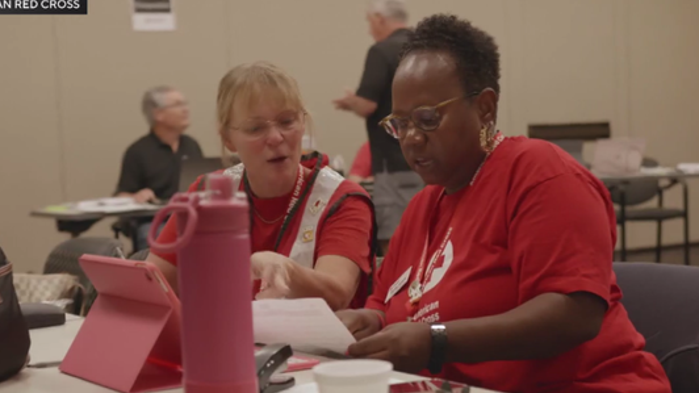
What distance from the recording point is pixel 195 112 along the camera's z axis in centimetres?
725

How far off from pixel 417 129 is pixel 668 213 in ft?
18.8

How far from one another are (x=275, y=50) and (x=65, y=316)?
5431mm

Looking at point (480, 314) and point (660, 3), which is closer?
point (480, 314)

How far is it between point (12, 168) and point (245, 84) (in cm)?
495

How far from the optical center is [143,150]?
242 inches

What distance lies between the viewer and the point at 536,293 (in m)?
1.63

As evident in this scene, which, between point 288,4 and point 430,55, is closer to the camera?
point 430,55

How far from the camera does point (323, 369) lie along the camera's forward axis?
1.00m

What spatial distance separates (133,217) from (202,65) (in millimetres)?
2217

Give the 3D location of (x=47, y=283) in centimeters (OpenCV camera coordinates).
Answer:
(-87, 25, 275)

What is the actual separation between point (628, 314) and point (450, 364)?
15.6 inches

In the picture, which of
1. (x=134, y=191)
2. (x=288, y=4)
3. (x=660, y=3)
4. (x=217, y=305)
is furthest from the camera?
(x=660, y=3)

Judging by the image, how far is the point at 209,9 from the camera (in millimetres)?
7303

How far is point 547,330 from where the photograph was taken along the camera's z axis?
62.2 inches

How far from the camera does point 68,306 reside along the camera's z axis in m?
2.74

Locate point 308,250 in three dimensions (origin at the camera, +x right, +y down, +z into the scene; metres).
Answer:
(-0.10, 0.12, 2.19)

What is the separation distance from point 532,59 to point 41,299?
6741 millimetres

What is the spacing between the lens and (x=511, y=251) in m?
1.69

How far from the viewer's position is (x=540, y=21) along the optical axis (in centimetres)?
877

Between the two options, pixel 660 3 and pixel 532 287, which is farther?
pixel 660 3

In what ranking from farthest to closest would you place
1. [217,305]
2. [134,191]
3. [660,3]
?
[660,3], [134,191], [217,305]

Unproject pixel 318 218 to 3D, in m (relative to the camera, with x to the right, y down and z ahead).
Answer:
(-0.07, 0.05, 2.21)
